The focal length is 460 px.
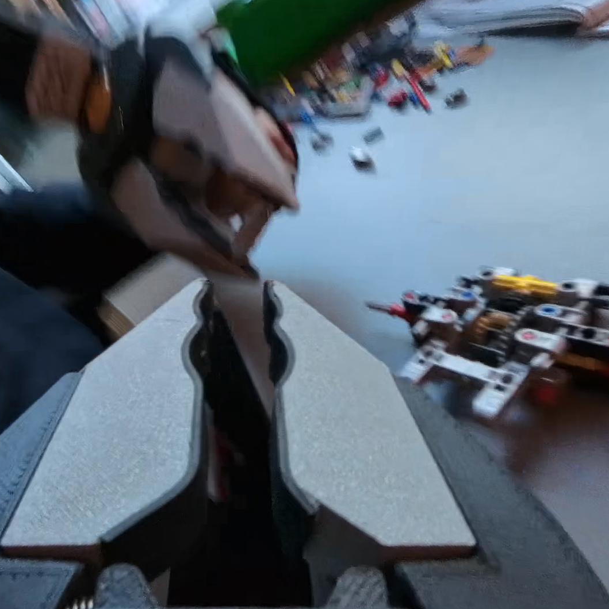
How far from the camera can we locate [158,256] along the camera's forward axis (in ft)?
1.327

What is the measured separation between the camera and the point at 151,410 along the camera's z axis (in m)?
0.082

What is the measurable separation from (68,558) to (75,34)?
253mm

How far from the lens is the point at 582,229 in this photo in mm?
250

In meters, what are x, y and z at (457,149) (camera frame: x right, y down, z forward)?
(0.102, -0.106, 0.350)

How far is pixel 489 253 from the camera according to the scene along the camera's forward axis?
264 millimetres

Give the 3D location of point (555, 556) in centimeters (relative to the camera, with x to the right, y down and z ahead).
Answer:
(3.3, 3.5, 6.7)

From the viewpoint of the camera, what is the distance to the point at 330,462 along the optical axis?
76mm

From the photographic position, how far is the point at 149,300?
0.419 meters

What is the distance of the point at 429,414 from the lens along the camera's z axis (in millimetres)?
89

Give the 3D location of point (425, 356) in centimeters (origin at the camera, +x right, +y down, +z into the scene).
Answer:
(4.9, 2.3, 20.4)

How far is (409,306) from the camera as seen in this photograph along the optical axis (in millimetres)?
226

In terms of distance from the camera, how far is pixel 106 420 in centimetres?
7.8
